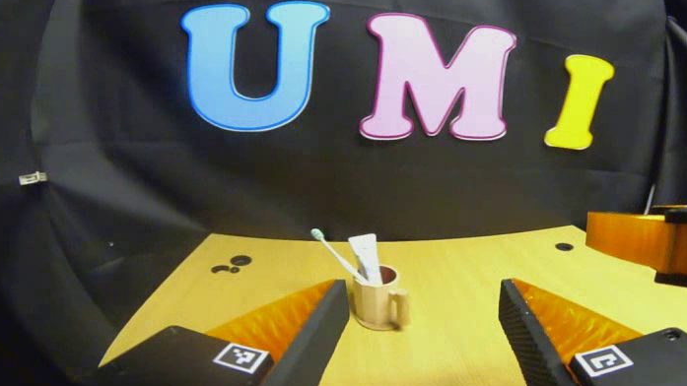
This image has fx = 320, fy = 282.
Operator: Need to know the nearer one: the spot at (242,310) or the spot at (276,112). Reply in plain English.
Robot: Closer: the spot at (242,310)
Operator: So how far is the spot at (276,112) from the spot at (567,330)? Reply in plain English.
Robot: About 66.0 cm, straight-line.
Operator: Can you tell me whether the spot at (346,68) or the spot at (567,330) is closer to the camera? Reply in plain English.
Robot: The spot at (567,330) is in front.
Operator: I'd like to know the distance between the spot at (370,121) and the spot at (388,103). Reply in plain English.
Robot: roughly 6.1 cm
Operator: Find the depth of the spot at (370,121). Reply in plain English.
Robot: 67.4 cm or so.
Operator: Taking depth into account, what's the distance between the spot at (242,310) and the spot at (346,68)? Reply in plain English.
Robot: About 59.2 cm.
Operator: Estimate depth: the spot at (388,103). Reply in plain English.
Robot: Somewhere near 65.8 cm.
